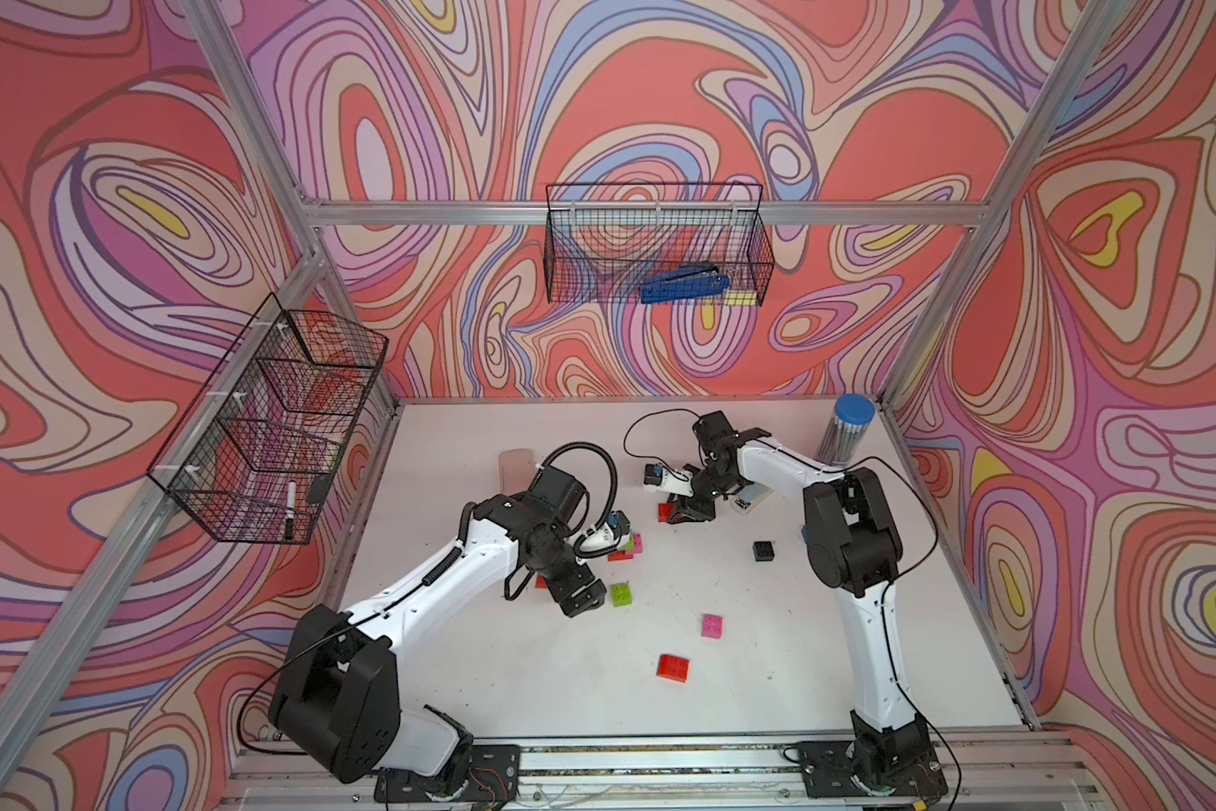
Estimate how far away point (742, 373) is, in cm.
121.5
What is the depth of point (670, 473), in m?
0.91
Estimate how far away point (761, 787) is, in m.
0.74
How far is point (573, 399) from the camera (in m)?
1.27
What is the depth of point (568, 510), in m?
0.69
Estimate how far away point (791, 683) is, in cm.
83.8
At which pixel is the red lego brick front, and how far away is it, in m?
(678, 668), 0.831 m
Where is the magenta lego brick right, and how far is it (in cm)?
(712, 626), 87.3 cm
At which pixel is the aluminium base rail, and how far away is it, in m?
(710, 797), 0.738 m
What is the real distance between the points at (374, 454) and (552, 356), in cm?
46.2
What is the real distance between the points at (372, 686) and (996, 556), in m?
1.00
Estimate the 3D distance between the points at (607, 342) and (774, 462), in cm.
55.5
